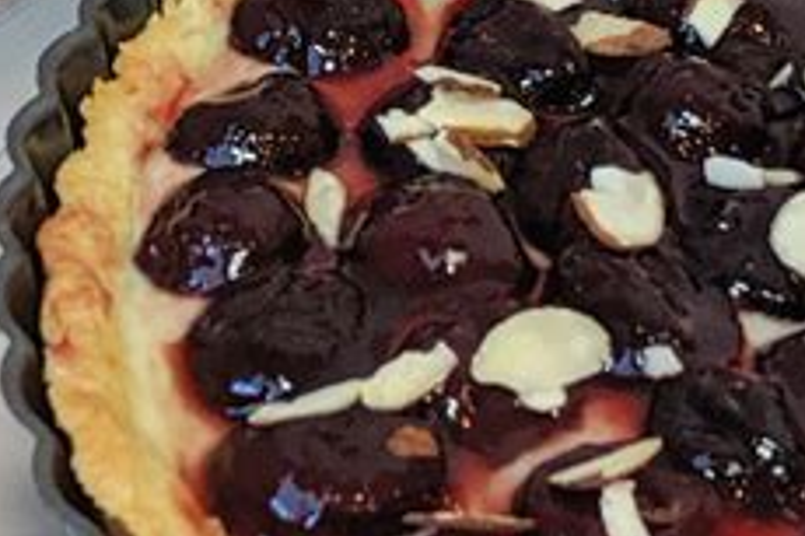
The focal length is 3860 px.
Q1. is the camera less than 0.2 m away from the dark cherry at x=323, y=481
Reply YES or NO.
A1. NO

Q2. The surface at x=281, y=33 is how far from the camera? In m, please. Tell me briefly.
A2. Estimated at 0.498 m.

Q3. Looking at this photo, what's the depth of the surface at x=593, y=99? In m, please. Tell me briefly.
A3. Estimated at 0.494 m.

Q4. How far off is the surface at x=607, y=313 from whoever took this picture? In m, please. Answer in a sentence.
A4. I'd estimate 0.451 m.

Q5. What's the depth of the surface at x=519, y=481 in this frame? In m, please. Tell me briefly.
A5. Roughly 0.438 m.

